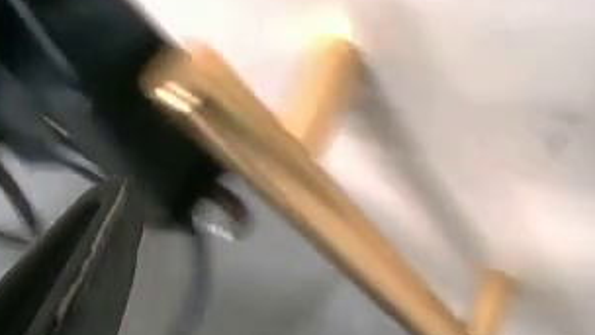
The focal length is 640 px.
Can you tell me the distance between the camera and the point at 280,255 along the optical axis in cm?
87.8

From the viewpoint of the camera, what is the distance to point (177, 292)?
83.3cm

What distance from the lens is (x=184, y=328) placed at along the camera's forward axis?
0.865 m

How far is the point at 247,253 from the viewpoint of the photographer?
2.813 ft

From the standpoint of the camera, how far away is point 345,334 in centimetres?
90.0

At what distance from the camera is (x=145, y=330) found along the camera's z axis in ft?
2.777
